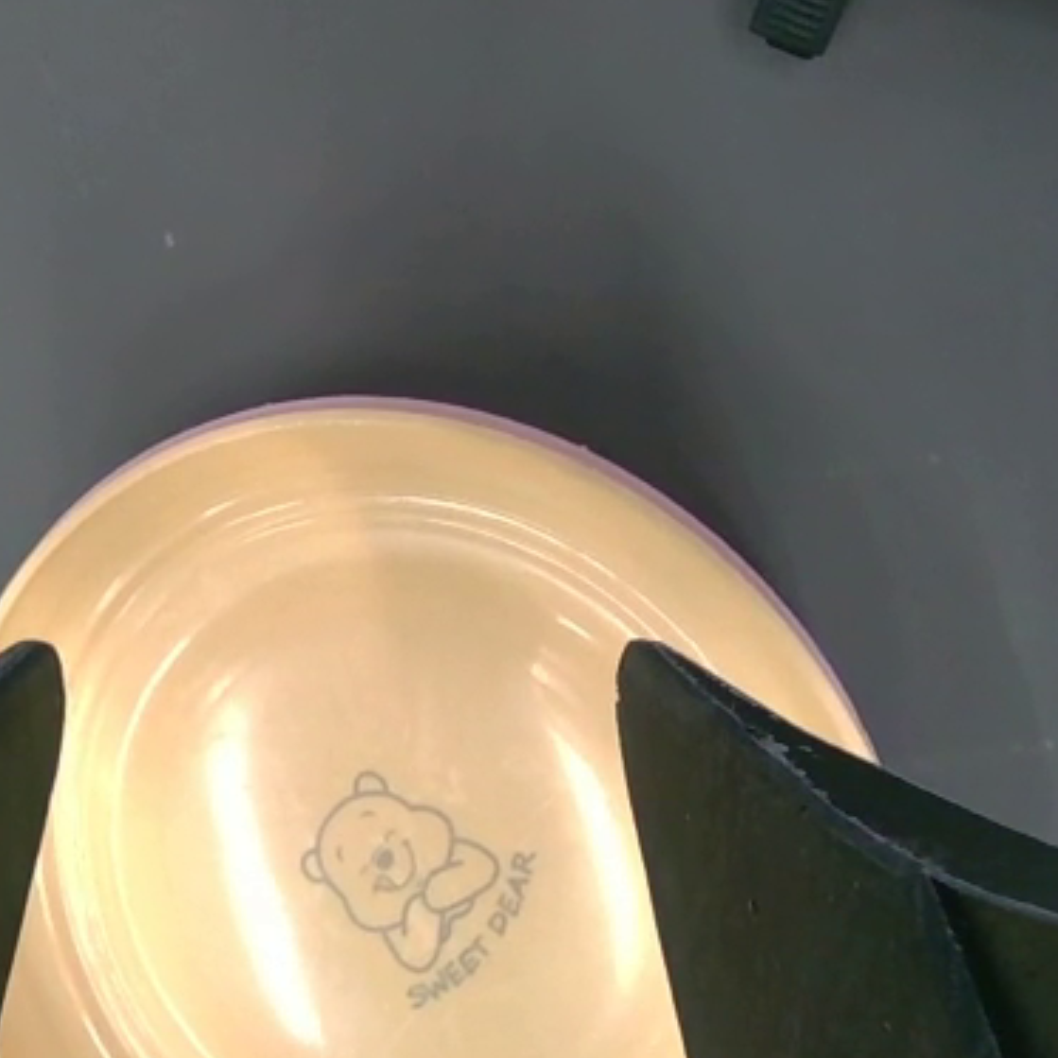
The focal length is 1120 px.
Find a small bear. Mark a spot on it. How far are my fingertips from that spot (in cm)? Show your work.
Where the fingertips would meet: at (337, 665), depth ≈ 14.9 cm
Small bear: at (407, 875), depth ≈ 23.4 cm
Forward = object depth − fingertip depth = 23.4 − 14.9 = 8.5 cm
Right of the fingertips ≈ 1.2 cm
Down from the fingertips ≈ 5.6 cm
Distance = √(forward² + right² + down²) = √(8.5² + 1.2² + 5.6²) = 10.2 cm
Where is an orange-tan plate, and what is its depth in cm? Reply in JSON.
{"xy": [338, 945], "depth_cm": 24.1}
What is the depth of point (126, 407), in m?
0.25
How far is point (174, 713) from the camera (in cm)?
24.2
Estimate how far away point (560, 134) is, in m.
0.21
